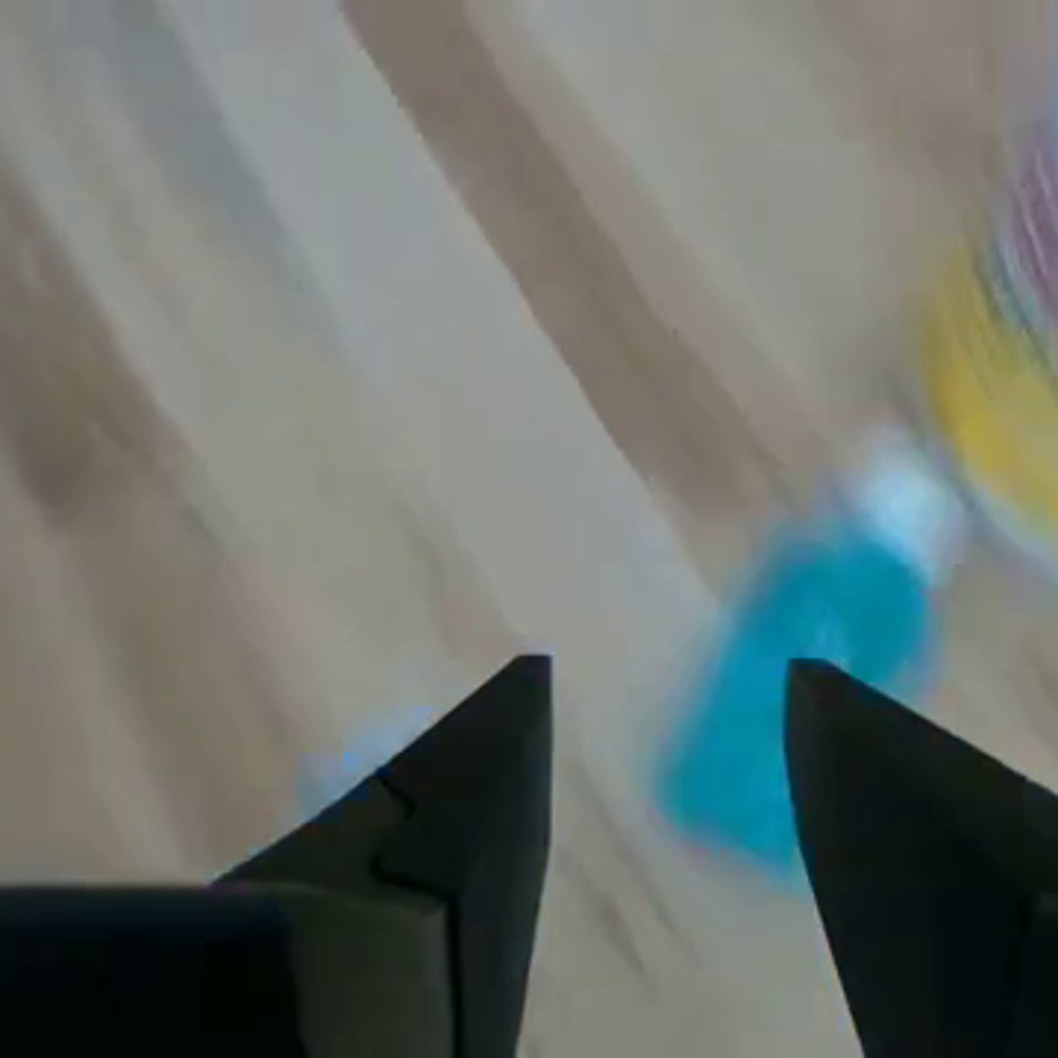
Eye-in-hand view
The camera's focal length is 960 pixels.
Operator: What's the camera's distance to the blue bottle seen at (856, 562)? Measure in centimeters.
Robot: It's 21.6 cm away.
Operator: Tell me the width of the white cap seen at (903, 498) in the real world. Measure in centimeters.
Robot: Somewhere near 2.1 cm.
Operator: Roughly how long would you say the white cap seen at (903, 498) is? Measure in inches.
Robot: About 1.2 in, I think.
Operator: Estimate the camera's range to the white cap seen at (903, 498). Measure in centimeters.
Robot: 21.9 cm or so.
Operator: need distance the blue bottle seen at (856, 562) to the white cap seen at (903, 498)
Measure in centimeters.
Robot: Roughly 1.9 cm.
